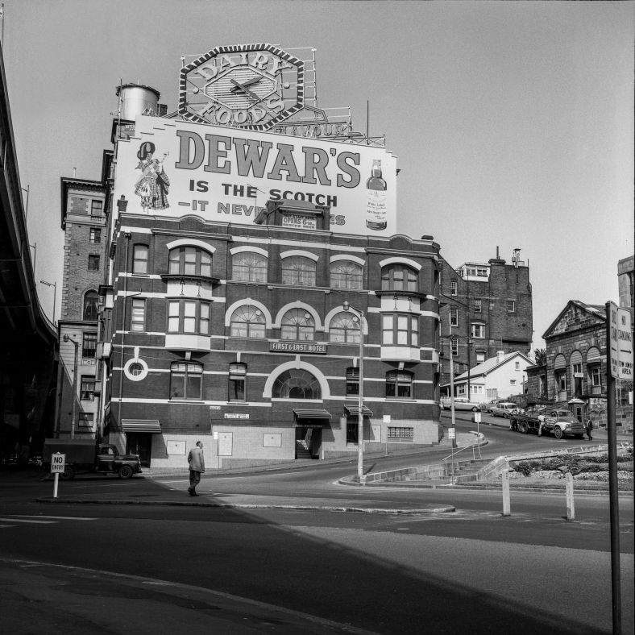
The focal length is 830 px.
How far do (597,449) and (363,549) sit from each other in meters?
28.5

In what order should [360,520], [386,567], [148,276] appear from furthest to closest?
1. [148,276]
2. [360,520]
3. [386,567]

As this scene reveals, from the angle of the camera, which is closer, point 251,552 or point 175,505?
point 251,552

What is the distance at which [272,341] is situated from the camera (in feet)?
188

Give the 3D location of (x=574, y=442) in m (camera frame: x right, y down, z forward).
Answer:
(16.35, 7.98, 53.00)

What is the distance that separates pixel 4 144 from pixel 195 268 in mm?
32998

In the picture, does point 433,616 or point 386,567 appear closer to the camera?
point 433,616

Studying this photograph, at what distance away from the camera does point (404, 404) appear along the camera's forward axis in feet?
196

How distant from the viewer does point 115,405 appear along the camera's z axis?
2132 inches

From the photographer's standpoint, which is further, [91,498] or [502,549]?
[91,498]

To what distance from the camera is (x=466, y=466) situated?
4184 centimetres

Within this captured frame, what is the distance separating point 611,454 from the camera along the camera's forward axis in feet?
21.4

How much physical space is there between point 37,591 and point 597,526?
1167 centimetres

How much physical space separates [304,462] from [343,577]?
1770 inches

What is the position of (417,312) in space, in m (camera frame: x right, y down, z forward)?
(7.23, -0.38, 60.44)

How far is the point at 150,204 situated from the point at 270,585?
2146 inches

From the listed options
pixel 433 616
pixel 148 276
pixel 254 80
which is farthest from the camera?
pixel 254 80

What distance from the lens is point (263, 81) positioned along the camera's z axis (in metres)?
69.3

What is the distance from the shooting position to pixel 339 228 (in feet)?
218

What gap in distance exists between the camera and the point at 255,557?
1323 cm

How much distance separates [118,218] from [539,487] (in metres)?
39.4

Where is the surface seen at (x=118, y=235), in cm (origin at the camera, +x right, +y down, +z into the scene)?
(-1386, -568, 5781)

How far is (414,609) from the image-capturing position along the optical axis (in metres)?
9.56
